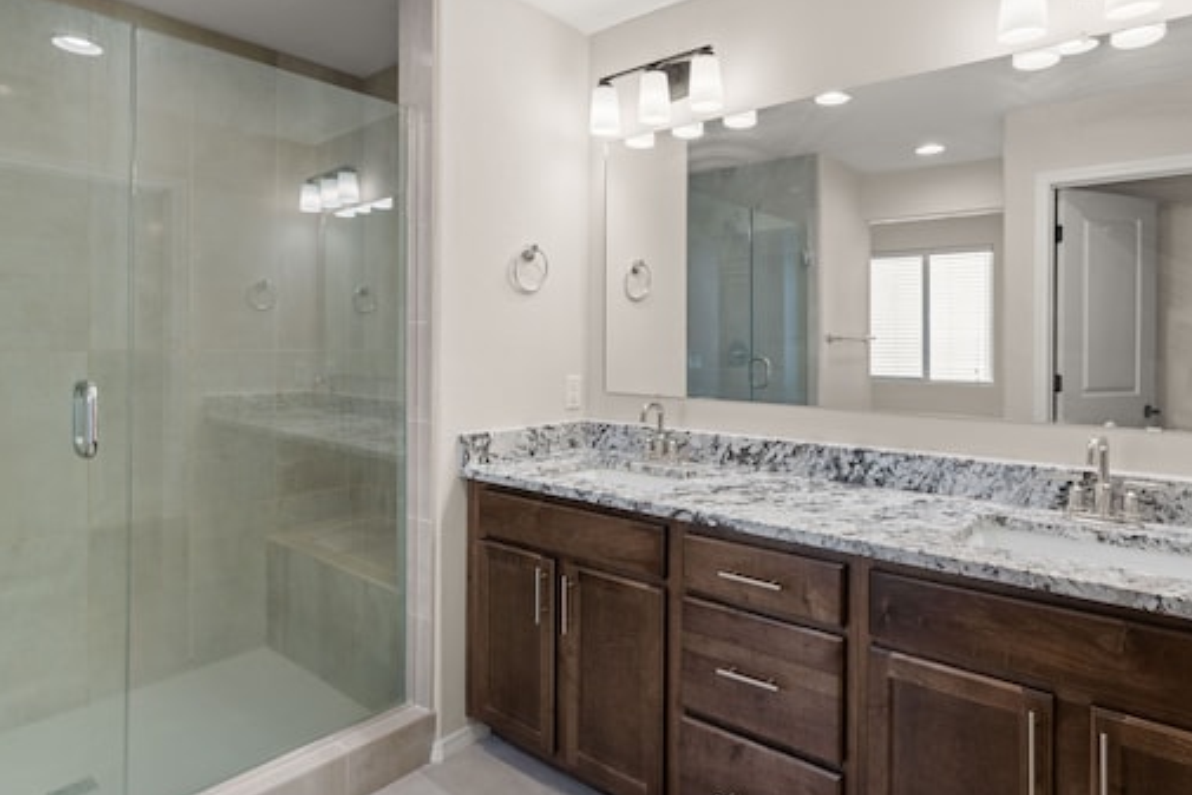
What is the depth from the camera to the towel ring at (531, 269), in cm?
252.4
